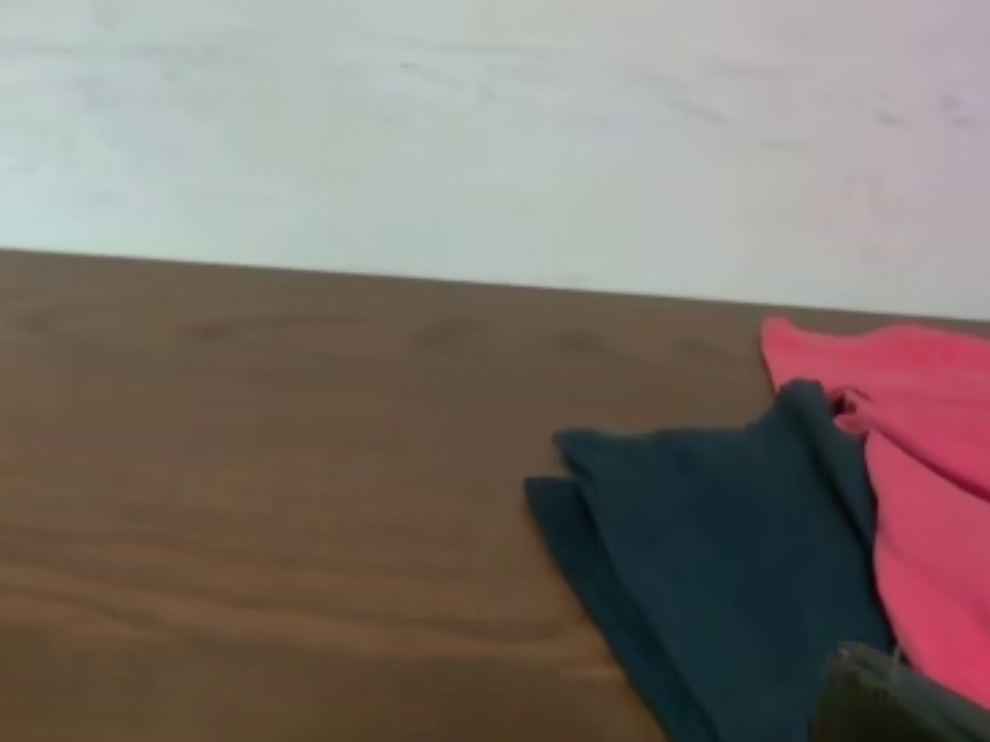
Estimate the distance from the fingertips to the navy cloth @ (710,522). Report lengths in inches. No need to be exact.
The gap is 12 in.

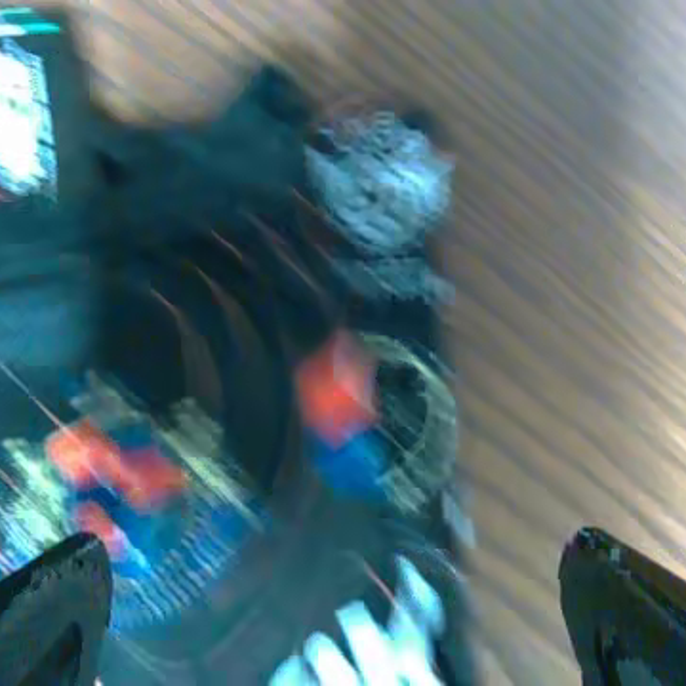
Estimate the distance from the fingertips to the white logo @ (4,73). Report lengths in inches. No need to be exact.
The gap is 5 in.

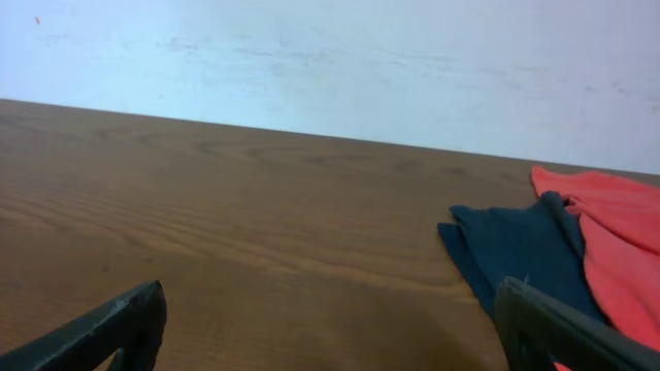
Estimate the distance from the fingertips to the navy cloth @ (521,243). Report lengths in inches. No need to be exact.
The gap is 13 in.

